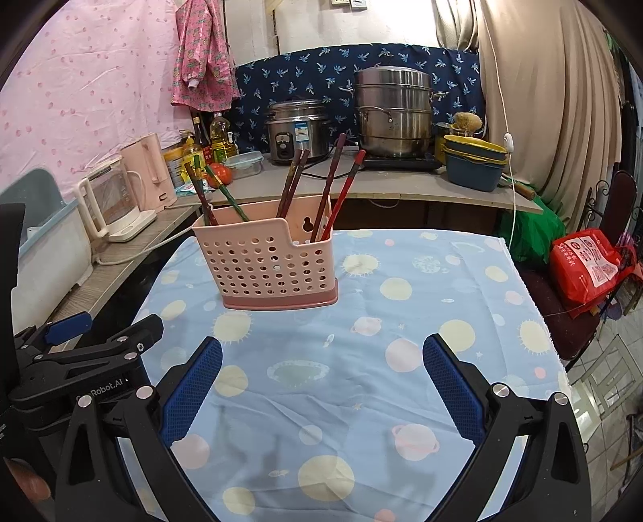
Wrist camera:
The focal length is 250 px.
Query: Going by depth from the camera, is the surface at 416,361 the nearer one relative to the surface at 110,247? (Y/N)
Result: Y
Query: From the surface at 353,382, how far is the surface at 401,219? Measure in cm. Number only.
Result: 63
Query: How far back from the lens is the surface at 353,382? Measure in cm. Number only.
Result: 26
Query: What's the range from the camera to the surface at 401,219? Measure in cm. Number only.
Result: 77
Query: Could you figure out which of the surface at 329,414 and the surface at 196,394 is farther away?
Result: surface at 329,414
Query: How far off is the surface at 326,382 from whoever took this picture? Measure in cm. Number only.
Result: 26
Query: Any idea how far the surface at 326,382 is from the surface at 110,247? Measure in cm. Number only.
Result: 65
